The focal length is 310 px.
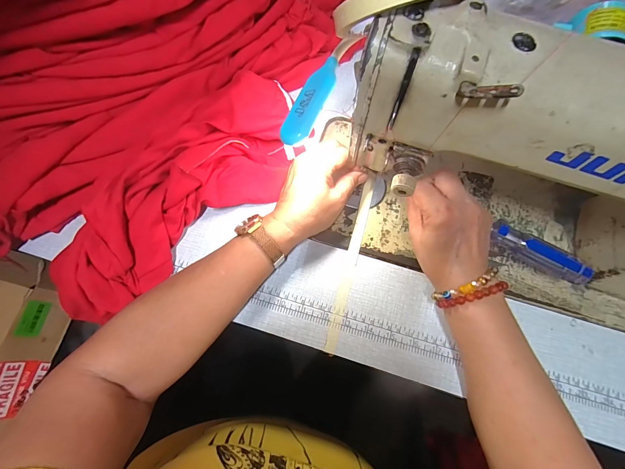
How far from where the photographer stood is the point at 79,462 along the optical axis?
19.3cm

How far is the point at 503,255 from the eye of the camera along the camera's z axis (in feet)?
1.187

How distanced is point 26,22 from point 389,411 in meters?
0.633

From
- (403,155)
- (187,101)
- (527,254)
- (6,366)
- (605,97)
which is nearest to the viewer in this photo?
(605,97)

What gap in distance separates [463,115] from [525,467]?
0.928 ft

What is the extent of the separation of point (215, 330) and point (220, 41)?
30.8 cm

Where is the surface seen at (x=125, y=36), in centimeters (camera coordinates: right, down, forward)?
(-18.8, -19.9, 30.7)

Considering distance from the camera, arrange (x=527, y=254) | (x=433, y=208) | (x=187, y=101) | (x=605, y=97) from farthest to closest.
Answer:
(x=187, y=101)
(x=527, y=254)
(x=433, y=208)
(x=605, y=97)

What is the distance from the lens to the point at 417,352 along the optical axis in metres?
0.330

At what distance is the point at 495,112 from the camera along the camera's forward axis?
0.613ft

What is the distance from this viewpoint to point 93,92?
1.052ft

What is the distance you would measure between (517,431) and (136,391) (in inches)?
12.77

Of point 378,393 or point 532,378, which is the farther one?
point 378,393

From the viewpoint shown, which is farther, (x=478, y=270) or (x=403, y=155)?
(x=478, y=270)

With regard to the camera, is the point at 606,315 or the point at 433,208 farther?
the point at 606,315

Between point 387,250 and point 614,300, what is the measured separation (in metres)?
0.260

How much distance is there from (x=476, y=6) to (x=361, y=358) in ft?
1.012

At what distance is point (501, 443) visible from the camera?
0.861ft

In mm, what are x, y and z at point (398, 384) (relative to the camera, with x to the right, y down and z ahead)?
(139, 241, 493)

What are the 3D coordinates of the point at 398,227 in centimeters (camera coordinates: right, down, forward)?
(10.5, -0.9, 37.3)

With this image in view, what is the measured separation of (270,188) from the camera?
37.8 cm

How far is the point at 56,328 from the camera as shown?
18.50 inches

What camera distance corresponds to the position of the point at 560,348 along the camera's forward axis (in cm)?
32.9
